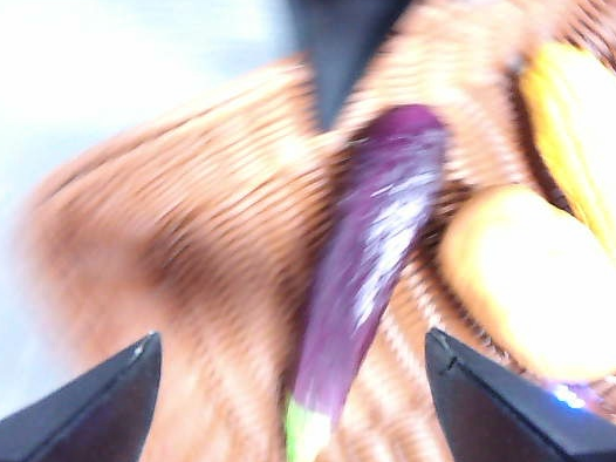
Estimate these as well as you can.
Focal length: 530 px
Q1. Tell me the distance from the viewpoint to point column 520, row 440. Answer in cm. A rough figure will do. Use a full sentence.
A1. Looking through the camera, point column 520, row 440 is about 8 cm away.

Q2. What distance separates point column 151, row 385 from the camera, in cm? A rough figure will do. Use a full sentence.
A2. The z-distance from the camera to point column 151, row 385 is 10 cm.

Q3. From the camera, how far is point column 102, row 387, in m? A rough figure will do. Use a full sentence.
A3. Point column 102, row 387 has a depth from the camera of 0.08 m.

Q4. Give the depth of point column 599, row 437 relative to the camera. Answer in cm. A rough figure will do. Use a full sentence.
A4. Measured from the camera, point column 599, row 437 is 7 cm away.

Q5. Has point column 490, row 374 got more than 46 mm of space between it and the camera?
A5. Yes.

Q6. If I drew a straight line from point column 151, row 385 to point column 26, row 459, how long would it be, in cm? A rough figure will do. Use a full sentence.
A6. The actual distance between point column 151, row 385 and point column 26, row 459 is close to 4 cm.

